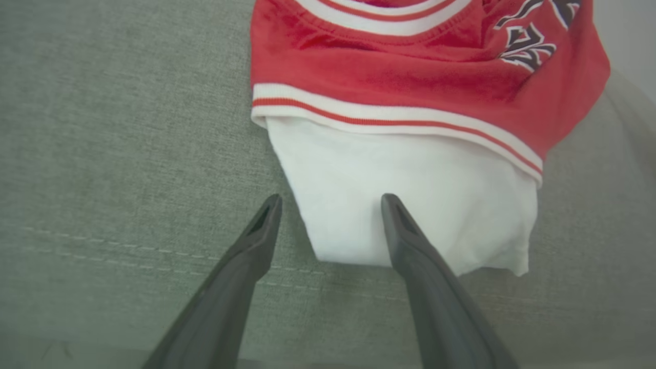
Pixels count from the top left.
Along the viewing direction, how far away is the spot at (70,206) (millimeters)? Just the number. 97
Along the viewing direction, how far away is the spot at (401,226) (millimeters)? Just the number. 85
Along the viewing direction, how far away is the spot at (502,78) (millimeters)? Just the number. 148
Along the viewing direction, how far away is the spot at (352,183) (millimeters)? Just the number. 119
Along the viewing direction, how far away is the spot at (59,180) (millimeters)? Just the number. 95
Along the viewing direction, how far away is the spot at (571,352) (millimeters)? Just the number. 154
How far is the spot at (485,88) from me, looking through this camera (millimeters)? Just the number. 147
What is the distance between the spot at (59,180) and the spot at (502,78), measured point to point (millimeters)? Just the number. 235
